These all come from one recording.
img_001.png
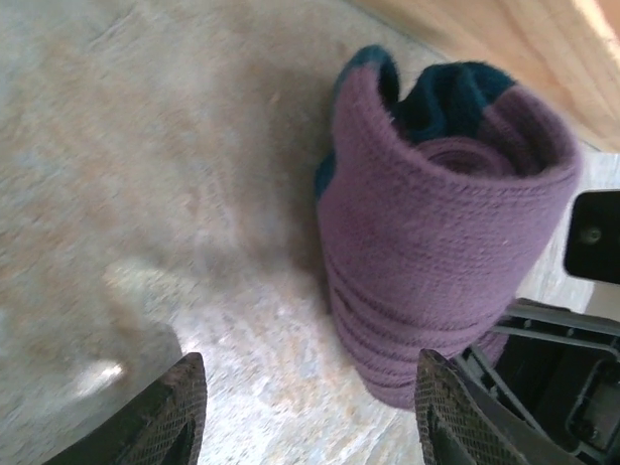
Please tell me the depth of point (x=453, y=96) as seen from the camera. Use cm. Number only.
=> 10.8
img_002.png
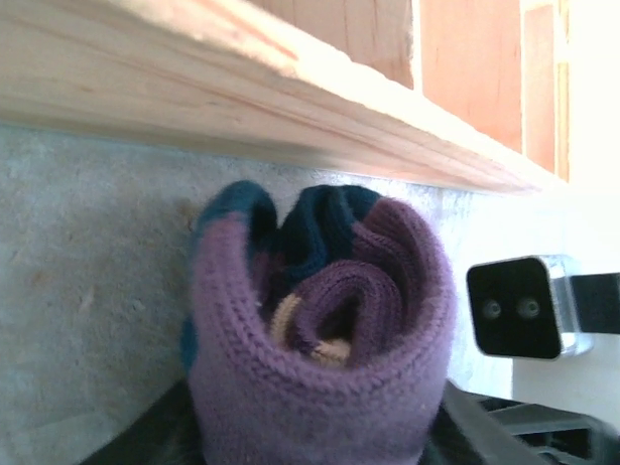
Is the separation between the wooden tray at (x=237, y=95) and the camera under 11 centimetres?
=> yes
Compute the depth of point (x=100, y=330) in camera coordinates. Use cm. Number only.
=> 7.7
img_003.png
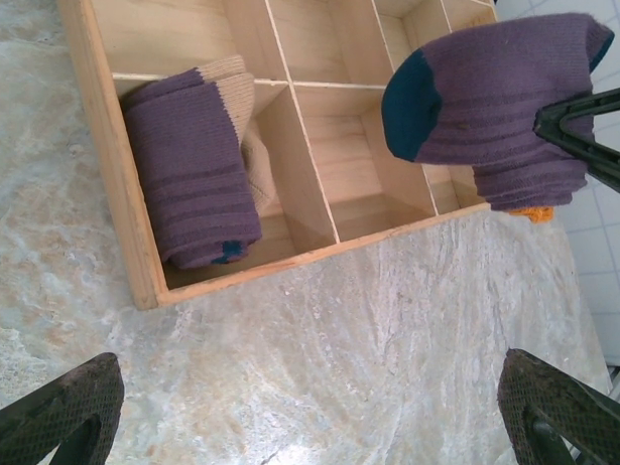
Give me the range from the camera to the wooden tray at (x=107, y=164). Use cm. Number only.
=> 20.2
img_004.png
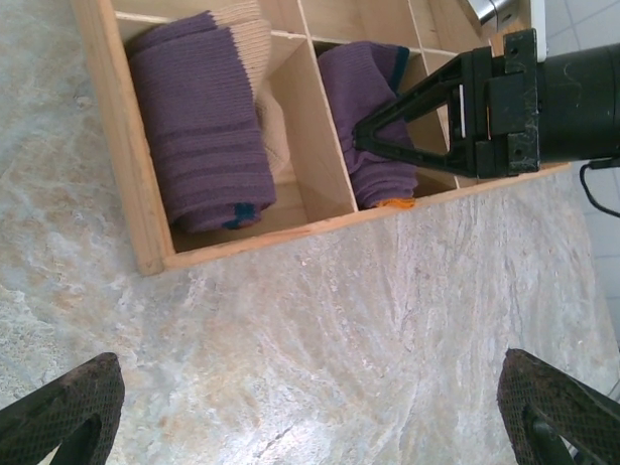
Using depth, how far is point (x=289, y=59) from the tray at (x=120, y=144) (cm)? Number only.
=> 12.1
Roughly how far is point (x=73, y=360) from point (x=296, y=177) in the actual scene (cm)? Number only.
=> 16.7
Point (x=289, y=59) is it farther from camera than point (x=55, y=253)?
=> yes
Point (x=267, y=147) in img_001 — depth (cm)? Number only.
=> 10.4
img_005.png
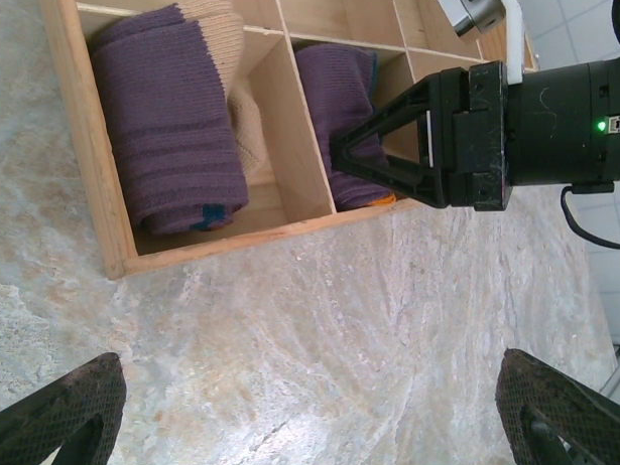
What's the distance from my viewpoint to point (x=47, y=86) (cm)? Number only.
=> 19.6
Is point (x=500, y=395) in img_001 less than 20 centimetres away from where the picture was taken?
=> yes
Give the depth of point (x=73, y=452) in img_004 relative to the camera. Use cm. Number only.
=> 8.0
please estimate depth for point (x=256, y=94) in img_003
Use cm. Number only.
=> 25.3
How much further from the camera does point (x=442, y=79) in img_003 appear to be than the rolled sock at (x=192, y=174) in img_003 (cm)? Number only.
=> 4.2
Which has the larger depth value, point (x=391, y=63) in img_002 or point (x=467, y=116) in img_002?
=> point (x=467, y=116) in img_002
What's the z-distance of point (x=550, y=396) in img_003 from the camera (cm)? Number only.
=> 7.6
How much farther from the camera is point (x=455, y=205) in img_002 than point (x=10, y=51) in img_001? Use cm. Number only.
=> 18.2
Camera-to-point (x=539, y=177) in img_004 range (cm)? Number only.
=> 49.4
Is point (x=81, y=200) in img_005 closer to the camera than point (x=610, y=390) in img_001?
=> no
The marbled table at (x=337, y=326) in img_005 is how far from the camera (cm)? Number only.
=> 27.8
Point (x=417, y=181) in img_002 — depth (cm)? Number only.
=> 18.8
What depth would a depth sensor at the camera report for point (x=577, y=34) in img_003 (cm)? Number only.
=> 21.2
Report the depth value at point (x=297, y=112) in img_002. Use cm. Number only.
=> 6.3
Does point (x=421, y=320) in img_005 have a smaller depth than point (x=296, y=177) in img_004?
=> no
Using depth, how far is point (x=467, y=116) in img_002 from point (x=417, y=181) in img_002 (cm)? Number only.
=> 3.5
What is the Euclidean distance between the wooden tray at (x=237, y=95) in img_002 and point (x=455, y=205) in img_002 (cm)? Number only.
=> 21.8
